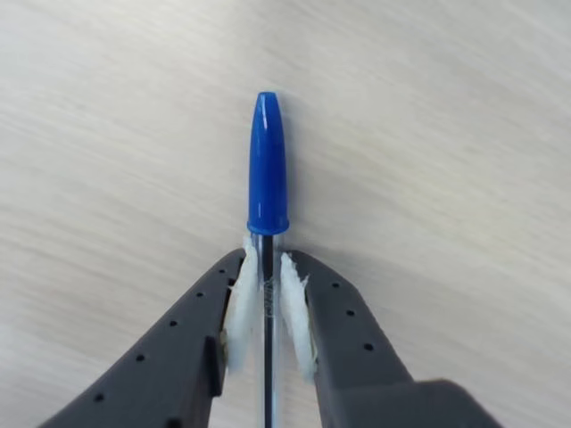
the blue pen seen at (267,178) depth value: 0.102 m
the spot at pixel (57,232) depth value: 0.120 m
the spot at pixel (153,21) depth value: 0.098 m
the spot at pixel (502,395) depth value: 0.137 m
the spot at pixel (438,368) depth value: 0.134 m
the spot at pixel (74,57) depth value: 0.101 m
